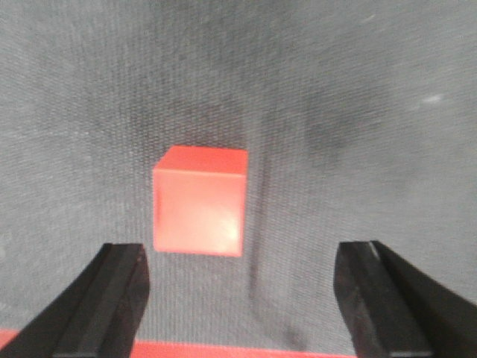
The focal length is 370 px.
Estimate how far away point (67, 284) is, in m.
0.180
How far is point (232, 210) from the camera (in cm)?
13.0
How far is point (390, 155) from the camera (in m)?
0.154
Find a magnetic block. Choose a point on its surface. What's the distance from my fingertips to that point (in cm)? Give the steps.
Where the fingertips would meet: at (238, 258), depth ≈ 12.0 cm
Magnetic block: at (199, 182), depth ≈ 12.8 cm
Forward = object depth − fingertip depth = 12.8 − 12.0 = 0.8 cm
Right of the fingertips ≈ -1.4 cm
Down from the fingertips ≈ -2.5 cm
Total distance = √(forward² + right² + down²) = √(0.8² + (-1.4)² + (-2.5)²) = 3.0 cm
